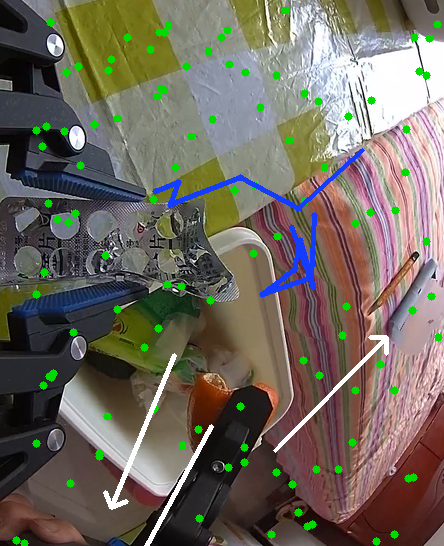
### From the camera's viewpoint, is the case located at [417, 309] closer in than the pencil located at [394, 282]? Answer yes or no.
No

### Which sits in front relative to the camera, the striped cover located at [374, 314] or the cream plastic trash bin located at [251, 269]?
The cream plastic trash bin

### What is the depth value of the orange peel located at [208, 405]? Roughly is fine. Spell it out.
One hundred thirty millimetres

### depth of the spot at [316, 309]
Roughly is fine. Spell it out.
Three hundred seventy-nine millimetres

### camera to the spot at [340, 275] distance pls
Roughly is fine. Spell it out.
Three hundred twenty-seven millimetres

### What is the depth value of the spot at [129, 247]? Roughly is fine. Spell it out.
One hundred eleven millimetres

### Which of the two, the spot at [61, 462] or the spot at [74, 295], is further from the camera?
The spot at [61, 462]

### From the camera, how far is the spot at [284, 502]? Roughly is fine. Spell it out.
One thousand four hundred seventy-eight millimetres

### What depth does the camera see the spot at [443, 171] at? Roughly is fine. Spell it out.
Four hundred fifty-nine millimetres

